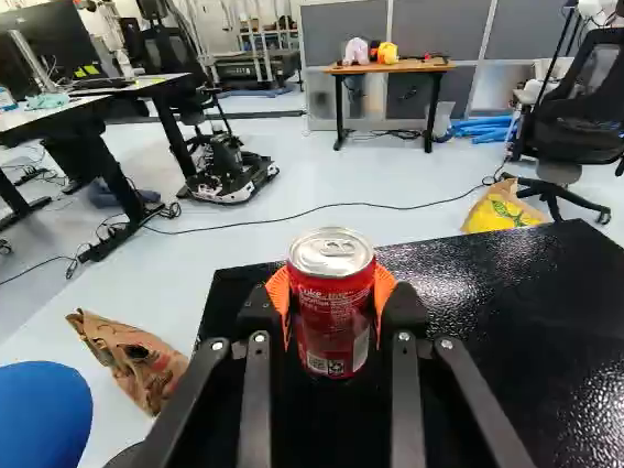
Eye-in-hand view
Prompt: Teleop here, how wide is the red drink can at x=334, y=312 so I can set the jaws? Reply in plain English.
Response: 4.4 cm, roughly.

Prompt: Whats the length of the red drink can at x=334, y=312
Reply in plain English.
Response: Around 11.1 cm long.

